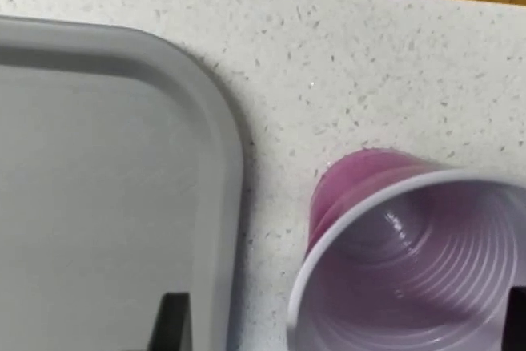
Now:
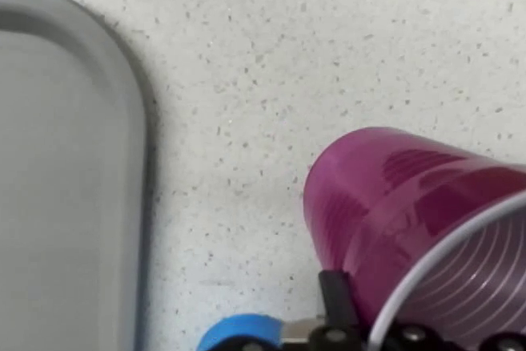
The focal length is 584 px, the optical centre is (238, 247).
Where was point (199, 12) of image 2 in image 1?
[301, 52]
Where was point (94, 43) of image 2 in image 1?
[194, 87]
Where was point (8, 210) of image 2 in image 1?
[100, 250]
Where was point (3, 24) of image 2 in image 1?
[104, 68]
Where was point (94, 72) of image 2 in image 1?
[192, 115]
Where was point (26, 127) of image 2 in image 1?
[122, 168]
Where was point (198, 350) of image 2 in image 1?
out of view
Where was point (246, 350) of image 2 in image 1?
on the gripper
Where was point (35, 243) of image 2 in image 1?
[125, 283]
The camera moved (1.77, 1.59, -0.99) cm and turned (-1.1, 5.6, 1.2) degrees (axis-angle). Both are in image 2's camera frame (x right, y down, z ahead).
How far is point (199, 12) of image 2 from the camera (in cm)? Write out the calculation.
Same point in image 1: (301, 52)
Lens distortion: small
With the camera's turn undone = (301, 52) rotated by (1.1, -5.6, -1.2) degrees = (240, 40)
Disparity in x = 240 - 199 = 41 px
Pixels from centre = 240 - 238 = 2 px
Depth = (focal length * move right - pixels from centre * move ahead) / disparity = (584 * 1.77 - 2 * (-0.99)) / 41 = (1033.68 - (-1.98)) / 41 = 1035.66 / 41 = 25.3 cm
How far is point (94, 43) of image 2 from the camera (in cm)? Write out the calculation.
Same point in image 1: (194, 87)
Lens distortion: small
With the camera's turn undone = (194, 87) rotated by (1.1, -5.6, -1.2) degrees = (132, 74)
Disparity in x = 132 - 94 = 38 px
Pixels from centre = 132 - 238 = -106 px
Depth = (focal length * move right - pixels from centre * move ahead) / disparity = (584 * 1.77 - (-106) * (-0.99)) / 38 = (1033.68 - 104.94) / 38 = 928.74 / 38 = 24.4 cm
